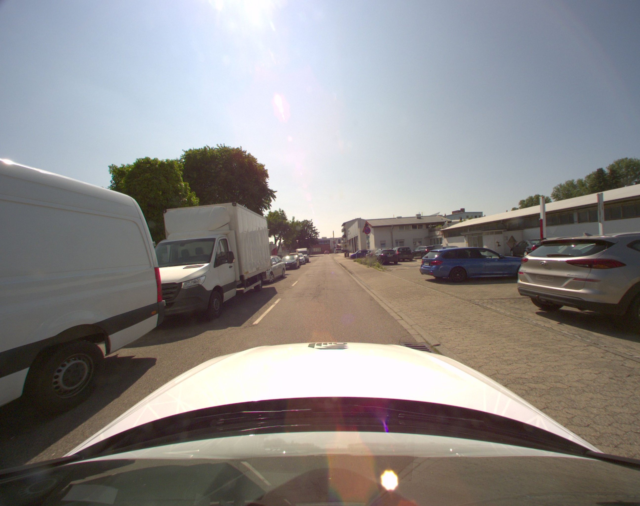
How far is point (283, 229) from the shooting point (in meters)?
43.6

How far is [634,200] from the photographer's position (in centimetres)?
1413

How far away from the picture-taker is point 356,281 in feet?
39.7

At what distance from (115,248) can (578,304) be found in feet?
24.0

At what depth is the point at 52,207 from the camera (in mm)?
2659

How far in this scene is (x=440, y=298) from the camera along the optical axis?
691cm

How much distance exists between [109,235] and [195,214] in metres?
4.17

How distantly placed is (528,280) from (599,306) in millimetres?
1153

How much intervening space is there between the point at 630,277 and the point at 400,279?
7.58m

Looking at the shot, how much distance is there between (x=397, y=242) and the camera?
47.0 meters

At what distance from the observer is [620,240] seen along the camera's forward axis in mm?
4042

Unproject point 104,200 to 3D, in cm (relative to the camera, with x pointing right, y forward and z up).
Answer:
(-308, 335, 71)

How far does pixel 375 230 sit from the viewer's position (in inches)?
1667

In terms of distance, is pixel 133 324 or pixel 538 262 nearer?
pixel 133 324

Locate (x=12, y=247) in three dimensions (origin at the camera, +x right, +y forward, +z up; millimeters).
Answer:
(-2900, 2227, 40)

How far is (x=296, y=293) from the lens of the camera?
911 cm

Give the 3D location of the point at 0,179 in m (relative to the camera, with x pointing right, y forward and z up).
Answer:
(-3.06, 2.27, 0.68)

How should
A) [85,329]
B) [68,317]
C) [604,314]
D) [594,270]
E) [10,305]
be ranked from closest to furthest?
[10,305], [68,317], [85,329], [594,270], [604,314]

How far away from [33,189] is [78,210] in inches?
17.2

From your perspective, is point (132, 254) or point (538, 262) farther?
point (538, 262)

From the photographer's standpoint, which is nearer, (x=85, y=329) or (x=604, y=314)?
(x=85, y=329)

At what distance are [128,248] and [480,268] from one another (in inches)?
442

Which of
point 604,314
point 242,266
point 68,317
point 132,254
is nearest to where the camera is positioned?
point 68,317
